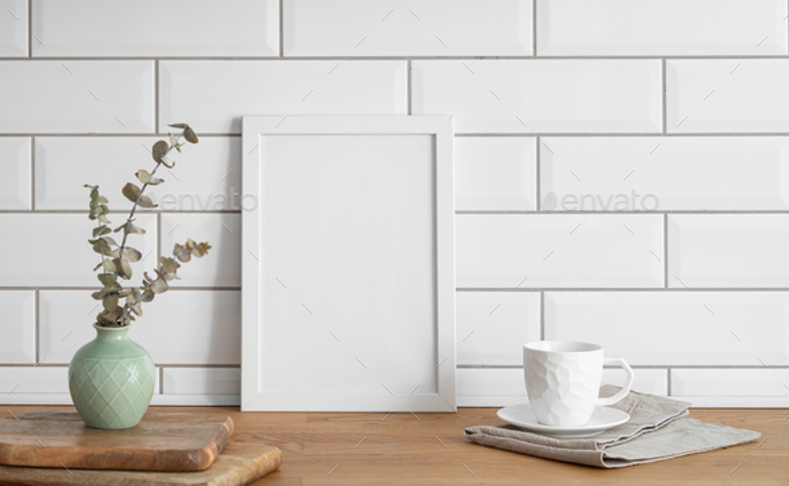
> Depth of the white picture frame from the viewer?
101.7cm
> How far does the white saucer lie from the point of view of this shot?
85.9cm
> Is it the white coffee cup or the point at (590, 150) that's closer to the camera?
The white coffee cup
